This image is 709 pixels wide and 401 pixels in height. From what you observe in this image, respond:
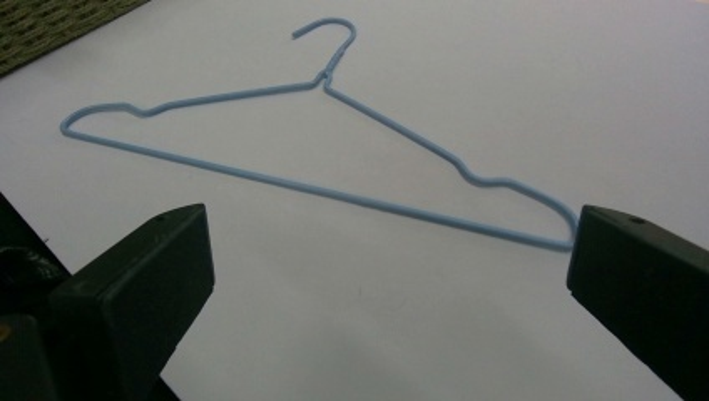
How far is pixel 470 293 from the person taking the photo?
0.670 feet

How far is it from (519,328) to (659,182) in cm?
14.3

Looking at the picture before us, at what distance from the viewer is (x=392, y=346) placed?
0.19 metres

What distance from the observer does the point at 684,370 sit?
67 millimetres

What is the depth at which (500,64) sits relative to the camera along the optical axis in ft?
1.01

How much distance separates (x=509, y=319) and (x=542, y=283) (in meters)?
0.03

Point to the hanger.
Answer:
(323, 81)

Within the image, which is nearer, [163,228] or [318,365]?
[163,228]

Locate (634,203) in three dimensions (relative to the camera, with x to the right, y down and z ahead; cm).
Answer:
(17.7, 0.2, 22.8)

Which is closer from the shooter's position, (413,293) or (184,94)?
(413,293)

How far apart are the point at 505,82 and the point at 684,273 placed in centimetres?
26.3

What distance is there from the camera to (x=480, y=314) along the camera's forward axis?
0.20 meters

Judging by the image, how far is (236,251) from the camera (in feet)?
0.76

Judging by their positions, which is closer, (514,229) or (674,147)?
(514,229)

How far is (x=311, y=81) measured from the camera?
12.15 inches

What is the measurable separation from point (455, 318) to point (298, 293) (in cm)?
8.9

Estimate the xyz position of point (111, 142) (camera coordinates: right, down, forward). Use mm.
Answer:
(-194, -46, 289)

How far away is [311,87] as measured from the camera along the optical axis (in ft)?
1.02
